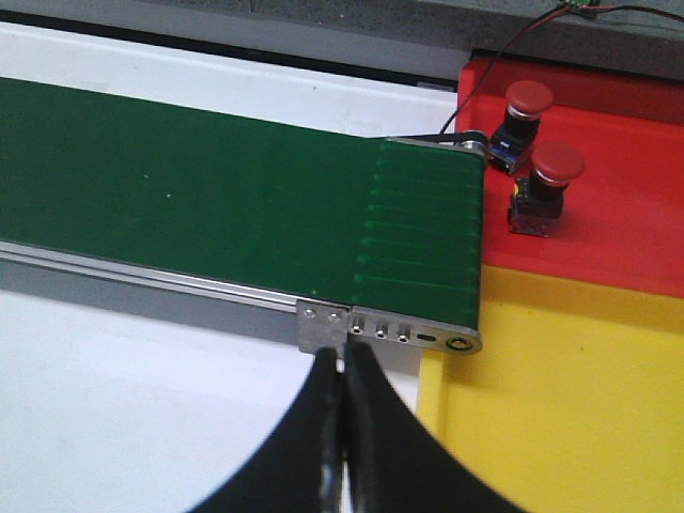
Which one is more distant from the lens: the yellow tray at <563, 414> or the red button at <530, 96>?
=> The red button.
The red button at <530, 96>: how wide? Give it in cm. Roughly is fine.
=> 4 centimetres.
